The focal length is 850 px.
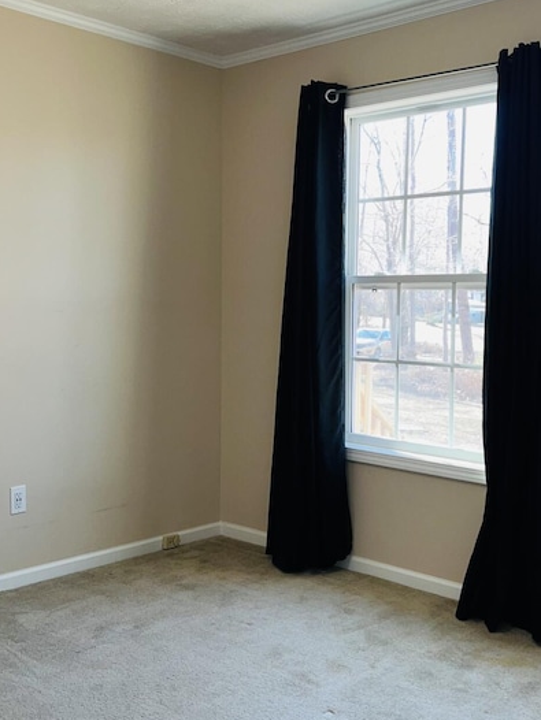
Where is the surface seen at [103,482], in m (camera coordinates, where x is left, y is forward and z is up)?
(0.81, 4.12, -0.59)

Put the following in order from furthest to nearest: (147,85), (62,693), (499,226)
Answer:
(147,85) → (499,226) → (62,693)

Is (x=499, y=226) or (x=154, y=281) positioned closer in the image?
(x=499, y=226)

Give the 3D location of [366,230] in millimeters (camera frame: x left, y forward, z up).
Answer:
(-460, 4048, 620)

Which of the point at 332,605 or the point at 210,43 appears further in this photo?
the point at 210,43

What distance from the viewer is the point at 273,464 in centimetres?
418

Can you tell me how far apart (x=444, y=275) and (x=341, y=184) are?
0.70 meters

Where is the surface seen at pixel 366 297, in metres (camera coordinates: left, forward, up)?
(-0.46, 4.05, 0.30)

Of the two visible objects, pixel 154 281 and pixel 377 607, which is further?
pixel 154 281

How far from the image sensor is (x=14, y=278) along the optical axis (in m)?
3.74

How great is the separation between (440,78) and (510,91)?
0.41 meters

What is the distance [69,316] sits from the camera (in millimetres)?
3955

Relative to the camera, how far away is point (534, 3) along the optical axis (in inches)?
131

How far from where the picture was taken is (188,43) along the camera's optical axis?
4255mm

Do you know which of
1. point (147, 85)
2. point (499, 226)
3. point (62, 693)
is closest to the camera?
point (62, 693)

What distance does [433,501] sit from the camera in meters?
3.74

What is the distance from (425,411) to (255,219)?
4.52 ft

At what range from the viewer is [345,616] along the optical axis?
3.46 meters

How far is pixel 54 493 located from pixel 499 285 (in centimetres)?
219

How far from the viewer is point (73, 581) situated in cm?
386

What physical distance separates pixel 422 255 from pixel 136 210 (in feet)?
4.69

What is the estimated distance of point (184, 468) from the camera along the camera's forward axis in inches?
176

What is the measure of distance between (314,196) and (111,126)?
3.40ft
